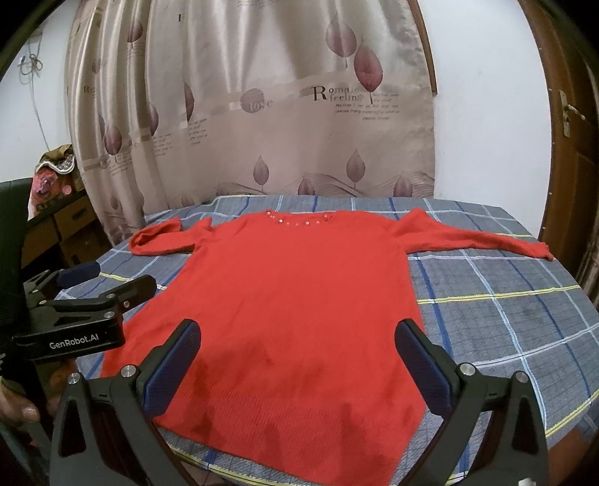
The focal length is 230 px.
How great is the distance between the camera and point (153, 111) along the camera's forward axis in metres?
0.569

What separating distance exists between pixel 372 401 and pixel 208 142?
75.7 cm

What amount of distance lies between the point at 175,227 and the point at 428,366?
0.632m

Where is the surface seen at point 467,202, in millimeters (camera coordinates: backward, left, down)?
(-553, -513, -155)

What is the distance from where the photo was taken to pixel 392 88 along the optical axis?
0.452 m

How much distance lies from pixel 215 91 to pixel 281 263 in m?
0.575

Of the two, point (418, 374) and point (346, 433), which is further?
point (346, 433)

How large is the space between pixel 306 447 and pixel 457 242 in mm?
416

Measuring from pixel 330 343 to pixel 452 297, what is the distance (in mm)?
183

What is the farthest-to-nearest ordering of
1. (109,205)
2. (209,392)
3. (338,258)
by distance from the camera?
(109,205) → (338,258) → (209,392)

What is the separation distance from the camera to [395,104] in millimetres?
475

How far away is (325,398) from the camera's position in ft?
0.548

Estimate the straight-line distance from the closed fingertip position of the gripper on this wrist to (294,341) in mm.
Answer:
115

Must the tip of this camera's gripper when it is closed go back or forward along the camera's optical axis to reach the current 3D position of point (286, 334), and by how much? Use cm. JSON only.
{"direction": "forward", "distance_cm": 11.0}

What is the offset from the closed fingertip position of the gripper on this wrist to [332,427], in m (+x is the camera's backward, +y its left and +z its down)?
(-0.012, -0.026, 0.101)

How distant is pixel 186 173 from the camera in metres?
0.707

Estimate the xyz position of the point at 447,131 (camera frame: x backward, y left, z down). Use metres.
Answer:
(-0.472, -0.410, -0.337)

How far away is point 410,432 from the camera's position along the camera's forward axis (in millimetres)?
125

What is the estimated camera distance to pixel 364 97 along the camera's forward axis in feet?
1.542

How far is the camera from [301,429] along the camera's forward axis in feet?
0.470

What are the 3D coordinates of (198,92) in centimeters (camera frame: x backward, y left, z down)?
(-53.3, 30.9, -49.3)

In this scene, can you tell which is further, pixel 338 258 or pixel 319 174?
pixel 319 174

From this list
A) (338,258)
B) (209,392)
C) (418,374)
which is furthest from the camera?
(338,258)

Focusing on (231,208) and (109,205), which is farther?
(109,205)

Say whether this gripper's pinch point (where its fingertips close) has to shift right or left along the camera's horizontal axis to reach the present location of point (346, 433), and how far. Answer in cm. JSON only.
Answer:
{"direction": "right", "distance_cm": 3.6}

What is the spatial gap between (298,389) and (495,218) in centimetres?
65.9

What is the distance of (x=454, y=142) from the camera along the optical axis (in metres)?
0.481
